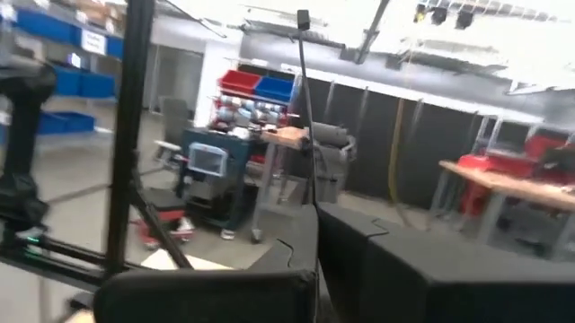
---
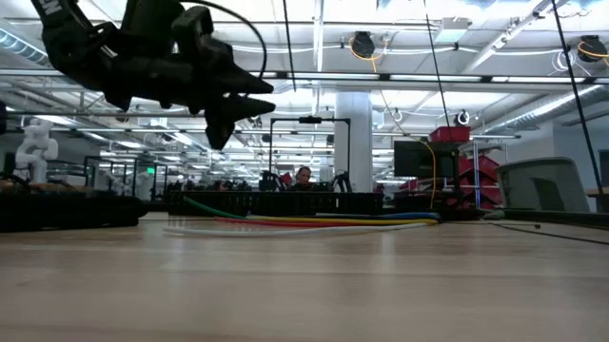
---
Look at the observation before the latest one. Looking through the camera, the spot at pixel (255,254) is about 236 centimeters away.
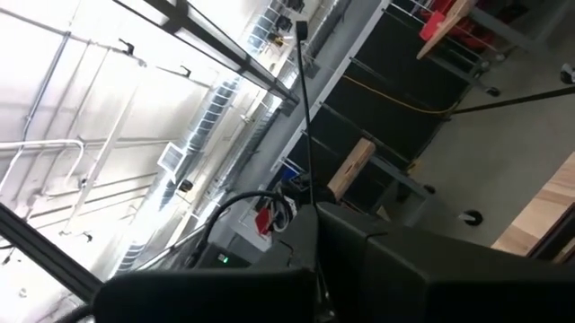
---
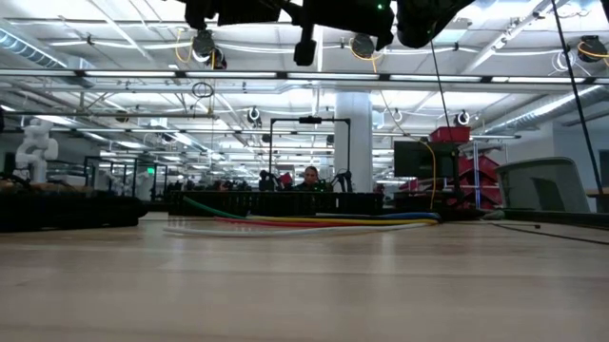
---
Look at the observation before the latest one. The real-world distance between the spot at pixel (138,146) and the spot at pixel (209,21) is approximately 205 centimeters.
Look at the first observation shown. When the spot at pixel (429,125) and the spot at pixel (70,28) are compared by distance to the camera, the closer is the spot at pixel (70,28).
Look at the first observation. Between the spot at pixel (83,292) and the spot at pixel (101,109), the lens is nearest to the spot at pixel (83,292).
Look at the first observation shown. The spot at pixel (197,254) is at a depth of 219 centimeters.
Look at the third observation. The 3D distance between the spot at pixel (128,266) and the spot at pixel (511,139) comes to 453 centimeters.
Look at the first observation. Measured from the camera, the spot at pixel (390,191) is 429 centimeters away.
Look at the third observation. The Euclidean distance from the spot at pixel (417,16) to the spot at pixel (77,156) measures 448 centimeters.
